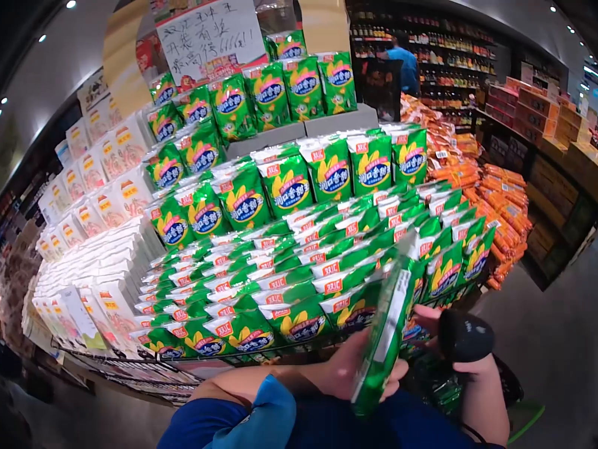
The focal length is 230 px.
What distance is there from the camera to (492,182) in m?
0.476

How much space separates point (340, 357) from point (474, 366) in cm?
17.8

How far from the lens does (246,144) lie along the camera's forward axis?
2.076 feet

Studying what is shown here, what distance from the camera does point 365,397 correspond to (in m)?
0.170

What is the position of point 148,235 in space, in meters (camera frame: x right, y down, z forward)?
(-0.407, 0.026, 0.524)

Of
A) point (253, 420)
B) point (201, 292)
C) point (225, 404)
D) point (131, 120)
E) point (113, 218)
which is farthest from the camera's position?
point (113, 218)

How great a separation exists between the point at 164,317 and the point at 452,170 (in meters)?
0.798

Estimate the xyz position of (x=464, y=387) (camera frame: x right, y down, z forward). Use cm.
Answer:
(25.0, 24.8, 21.4)

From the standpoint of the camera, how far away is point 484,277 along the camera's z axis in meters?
0.411

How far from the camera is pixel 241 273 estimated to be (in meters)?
0.416

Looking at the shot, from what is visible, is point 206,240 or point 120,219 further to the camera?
point 120,219

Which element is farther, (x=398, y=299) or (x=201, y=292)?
(x=201, y=292)

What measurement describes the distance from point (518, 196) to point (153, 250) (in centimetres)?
102.9

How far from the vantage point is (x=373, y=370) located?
176 mm

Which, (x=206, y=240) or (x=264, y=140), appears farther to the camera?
(x=264, y=140)

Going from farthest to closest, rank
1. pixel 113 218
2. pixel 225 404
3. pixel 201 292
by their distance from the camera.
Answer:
pixel 113 218, pixel 201 292, pixel 225 404

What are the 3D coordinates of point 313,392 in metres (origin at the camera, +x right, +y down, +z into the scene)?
(0.017, 0.239, 0.265)

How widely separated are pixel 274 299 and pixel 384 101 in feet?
2.122

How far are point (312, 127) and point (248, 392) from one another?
65.1 centimetres

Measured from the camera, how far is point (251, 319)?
1.144ft

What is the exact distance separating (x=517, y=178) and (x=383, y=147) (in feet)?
1.620

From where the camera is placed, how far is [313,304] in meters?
0.355

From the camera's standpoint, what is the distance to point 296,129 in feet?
2.080
